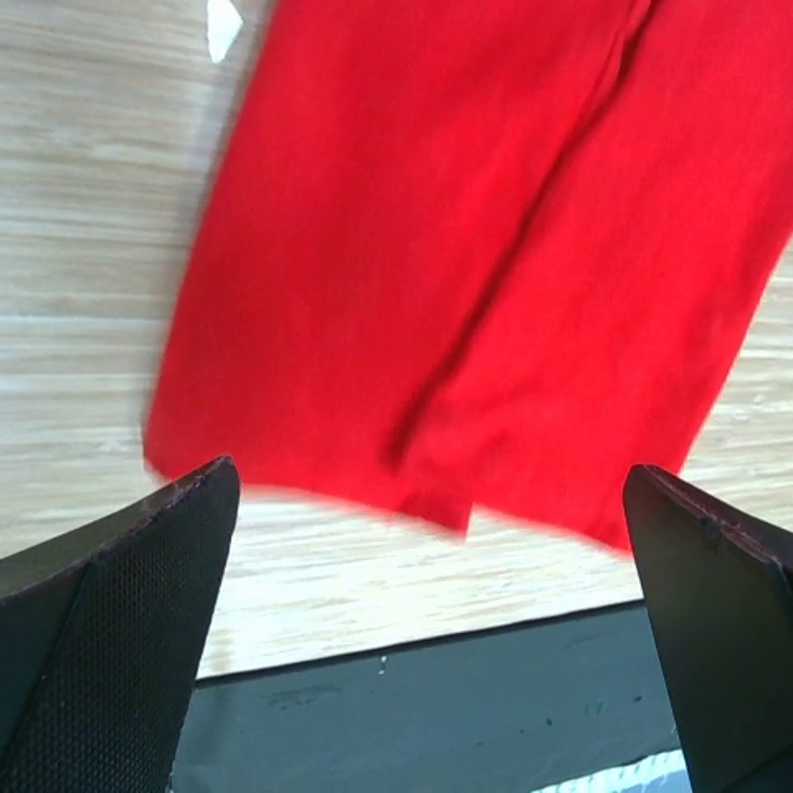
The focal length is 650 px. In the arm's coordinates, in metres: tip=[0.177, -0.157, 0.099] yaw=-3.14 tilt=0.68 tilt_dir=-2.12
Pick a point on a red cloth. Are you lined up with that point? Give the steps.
Red cloth: pixel (494, 230)
Where the gripper would land if lowered straight down: (337, 380)
Gap right in the image ≈ 0.058 m
Gap up in the image ≈ 0.050 m
Image right, in the arm's axes = (cos(yaw), sin(yaw)) = (cos(-3.14), sin(-3.14)) = (-1.000, -0.002)
Image up, in the arm's axes = (-sin(yaw), cos(yaw)) = (0.002, -1.000)
Move = gap right × image right + gap up × image up = 0.058 × (-1.000, -0.002) + 0.050 × (0.002, -1.000) = (-0.058, -0.050) m
Goal = tip + move = (0.177, -0.157) + (-0.058, -0.050) = (0.119, -0.207) m
Distance to move = √((-0.058)² + (-0.050)²) = 0.077 m
Lined up (within 0.02 m)? 0.077 ≥ 0.02, so no
